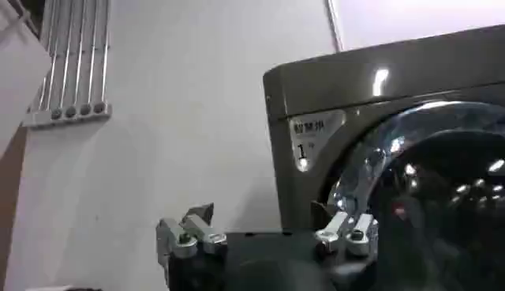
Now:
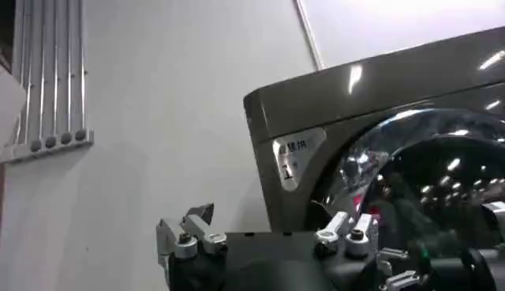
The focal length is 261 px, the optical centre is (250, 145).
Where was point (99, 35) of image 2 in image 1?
[125, 11]
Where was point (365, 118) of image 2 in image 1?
[388, 104]
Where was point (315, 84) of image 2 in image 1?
[338, 65]
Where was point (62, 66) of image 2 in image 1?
[87, 38]
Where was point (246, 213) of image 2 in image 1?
[254, 199]
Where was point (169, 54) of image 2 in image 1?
[191, 34]
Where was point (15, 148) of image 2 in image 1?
[37, 114]
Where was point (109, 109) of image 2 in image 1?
[128, 84]
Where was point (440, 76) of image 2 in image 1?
[475, 66]
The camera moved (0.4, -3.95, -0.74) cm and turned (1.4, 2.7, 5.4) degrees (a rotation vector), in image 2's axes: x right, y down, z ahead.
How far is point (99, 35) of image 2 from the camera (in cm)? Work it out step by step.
Same point in image 1: (125, 11)
Lens distortion: small
Corrected for the turn = (125, 11) rotated by (-1.4, -2.7, -5.4) degrees = (99, 29)
Parallax in y = 29 - 35 = -6 px, too small to triangulate
Depth ~ 178.5 cm
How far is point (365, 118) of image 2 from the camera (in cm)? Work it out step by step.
Same point in image 1: (388, 104)
Lens distortion: small
Corrected for the turn = (388, 104) rotated by (-1.4, -2.7, -5.4) degrees = (368, 99)
Parallax in y = 99 - 118 = -19 px
Pixels from centre = 99 - 145 = -46 px
Depth = (focal length * move down - pixels from centre * move ahead) / parallax = (261 * (-3.95) - (-46) * (-0.74)) / (-19) = (-1030.95 - 34.04) / (-19) = -1064.99 / (-19) = 56.1 cm
